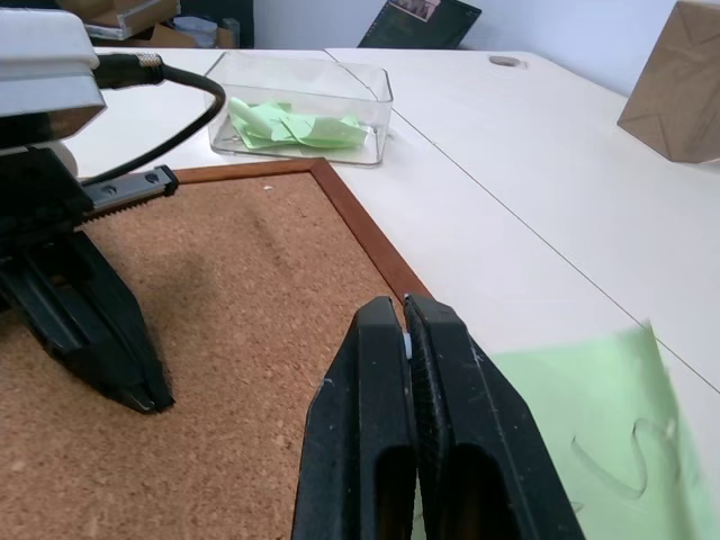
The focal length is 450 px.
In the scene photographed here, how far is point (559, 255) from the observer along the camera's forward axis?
0.994ft

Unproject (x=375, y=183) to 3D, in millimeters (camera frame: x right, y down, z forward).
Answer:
(16, -68, 350)

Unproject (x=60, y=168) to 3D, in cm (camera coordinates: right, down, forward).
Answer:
(-10.7, -3.7, 15.8)

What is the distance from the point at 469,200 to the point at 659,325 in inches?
6.04

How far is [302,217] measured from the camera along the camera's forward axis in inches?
10.87

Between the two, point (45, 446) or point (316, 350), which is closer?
point (45, 446)

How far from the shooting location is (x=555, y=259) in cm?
30.0

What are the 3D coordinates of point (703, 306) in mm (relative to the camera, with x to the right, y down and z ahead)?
(222, 23, 278)

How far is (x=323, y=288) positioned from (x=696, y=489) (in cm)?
18.2

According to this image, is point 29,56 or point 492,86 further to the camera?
point 492,86

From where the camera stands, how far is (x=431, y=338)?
73 mm

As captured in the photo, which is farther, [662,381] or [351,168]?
[351,168]

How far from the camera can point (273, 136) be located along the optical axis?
0.357 m

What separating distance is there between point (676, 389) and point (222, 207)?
0.269 metres

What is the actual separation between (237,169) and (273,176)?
2.5 centimetres

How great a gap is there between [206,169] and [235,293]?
127mm

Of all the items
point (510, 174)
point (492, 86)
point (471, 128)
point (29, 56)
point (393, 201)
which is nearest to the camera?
point (29, 56)

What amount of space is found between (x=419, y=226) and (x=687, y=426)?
18.4cm

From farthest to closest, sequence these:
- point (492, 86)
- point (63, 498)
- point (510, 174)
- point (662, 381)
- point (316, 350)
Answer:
point (492, 86)
point (510, 174)
point (662, 381)
point (316, 350)
point (63, 498)

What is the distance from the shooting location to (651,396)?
0.216 m

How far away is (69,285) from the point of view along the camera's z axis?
0.157m

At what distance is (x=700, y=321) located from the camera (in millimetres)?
267

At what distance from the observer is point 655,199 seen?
15.47 inches
